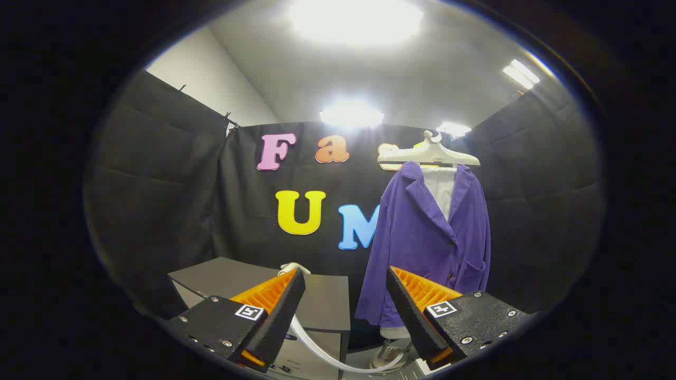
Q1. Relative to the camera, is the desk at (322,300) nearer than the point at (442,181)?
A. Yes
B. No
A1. A

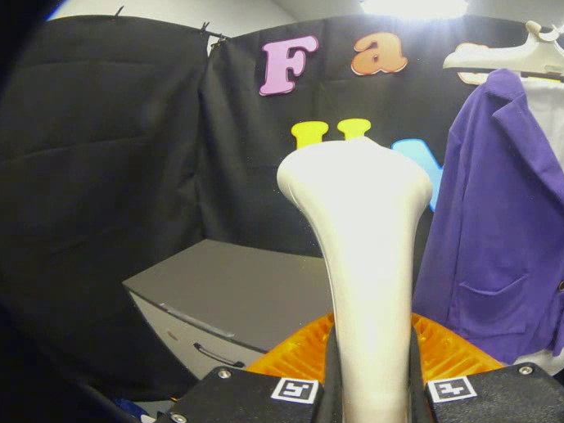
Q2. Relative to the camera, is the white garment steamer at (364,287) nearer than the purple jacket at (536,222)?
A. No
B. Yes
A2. B

